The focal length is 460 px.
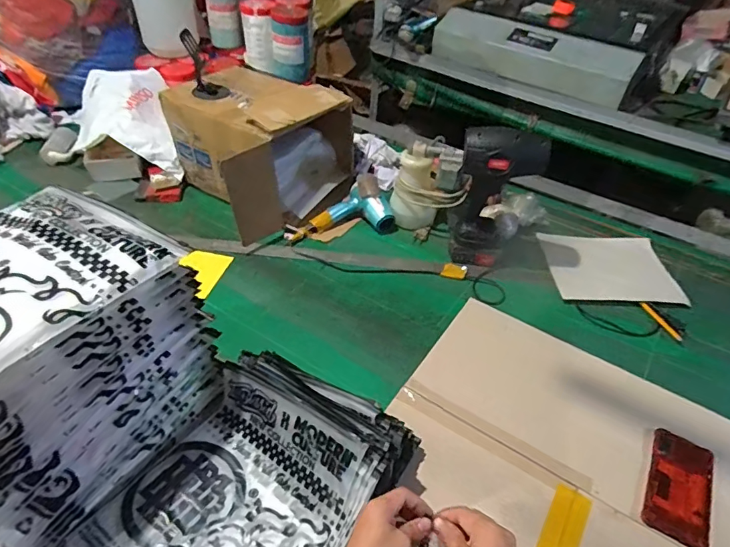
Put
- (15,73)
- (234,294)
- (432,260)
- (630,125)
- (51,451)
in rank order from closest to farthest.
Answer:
1. (51,451)
2. (234,294)
3. (432,260)
4. (15,73)
5. (630,125)

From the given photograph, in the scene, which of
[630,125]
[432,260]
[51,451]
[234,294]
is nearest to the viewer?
[51,451]

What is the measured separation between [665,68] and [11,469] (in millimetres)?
2376

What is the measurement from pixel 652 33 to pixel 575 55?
34.6cm

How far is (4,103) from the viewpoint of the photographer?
1347mm

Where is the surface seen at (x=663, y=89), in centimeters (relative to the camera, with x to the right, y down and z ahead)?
(122.0, -75.1, 187.9)

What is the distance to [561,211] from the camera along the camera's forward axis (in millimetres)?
1103

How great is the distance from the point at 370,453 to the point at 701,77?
217.5 centimetres

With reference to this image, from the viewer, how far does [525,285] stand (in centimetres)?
95.1

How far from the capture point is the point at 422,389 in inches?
30.53

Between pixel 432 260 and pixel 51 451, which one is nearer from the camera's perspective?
pixel 51 451

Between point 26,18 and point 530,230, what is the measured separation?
157.9 cm

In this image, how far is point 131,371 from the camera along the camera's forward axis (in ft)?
1.841

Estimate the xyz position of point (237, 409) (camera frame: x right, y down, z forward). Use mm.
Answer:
(-186, 201, 680)

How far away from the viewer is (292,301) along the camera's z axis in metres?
0.896

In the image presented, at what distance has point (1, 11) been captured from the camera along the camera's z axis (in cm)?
141.6

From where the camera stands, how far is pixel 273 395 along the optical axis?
0.642 meters

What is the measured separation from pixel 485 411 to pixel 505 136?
0.483 m

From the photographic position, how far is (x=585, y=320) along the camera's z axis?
35.11 inches

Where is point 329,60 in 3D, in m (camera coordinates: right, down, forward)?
(-0.204, -1.237, 2.723)

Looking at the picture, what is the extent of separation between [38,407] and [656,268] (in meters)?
1.105

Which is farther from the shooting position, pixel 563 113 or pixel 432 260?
pixel 563 113

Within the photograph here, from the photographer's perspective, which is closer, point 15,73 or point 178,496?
point 178,496
